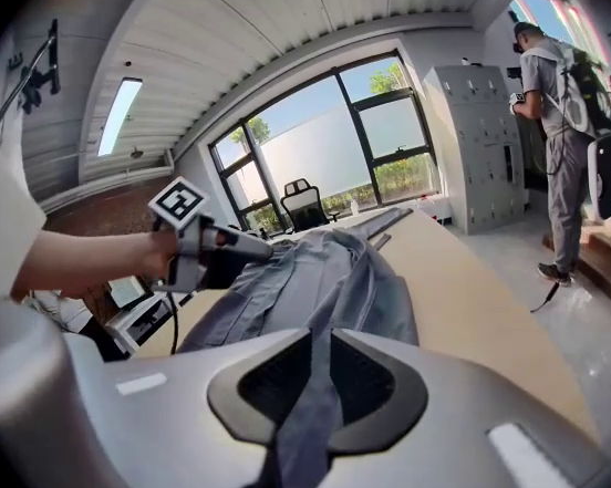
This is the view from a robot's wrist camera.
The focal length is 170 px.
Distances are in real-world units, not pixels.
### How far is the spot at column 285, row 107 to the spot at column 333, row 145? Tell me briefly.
Best guess: 1.00 meters.

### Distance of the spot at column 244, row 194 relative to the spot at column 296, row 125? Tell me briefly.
Estimated: 1.54 meters.

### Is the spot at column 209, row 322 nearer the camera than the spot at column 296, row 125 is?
Yes

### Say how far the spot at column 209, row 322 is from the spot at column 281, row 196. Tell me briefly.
They're about 2.66 meters apart.

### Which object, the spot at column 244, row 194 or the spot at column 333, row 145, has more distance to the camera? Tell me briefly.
The spot at column 244, row 194 is further away.

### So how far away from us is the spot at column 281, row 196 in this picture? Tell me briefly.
2.84 meters, roughly.

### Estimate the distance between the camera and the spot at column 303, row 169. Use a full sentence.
The camera is 2.52 meters from the spot at column 303, row 169.

